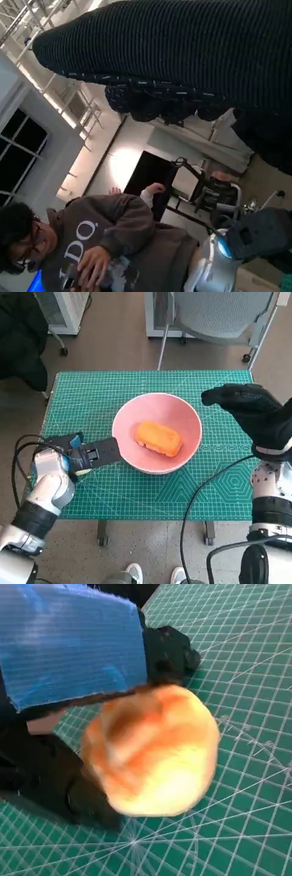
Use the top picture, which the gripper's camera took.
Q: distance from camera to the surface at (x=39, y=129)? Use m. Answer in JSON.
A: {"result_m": 3.26}
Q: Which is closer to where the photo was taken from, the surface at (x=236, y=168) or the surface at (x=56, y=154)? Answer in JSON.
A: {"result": "surface at (x=56, y=154)"}
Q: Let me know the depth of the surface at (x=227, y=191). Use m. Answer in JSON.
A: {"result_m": 2.45}
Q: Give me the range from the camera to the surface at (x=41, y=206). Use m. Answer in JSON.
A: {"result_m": 3.39}
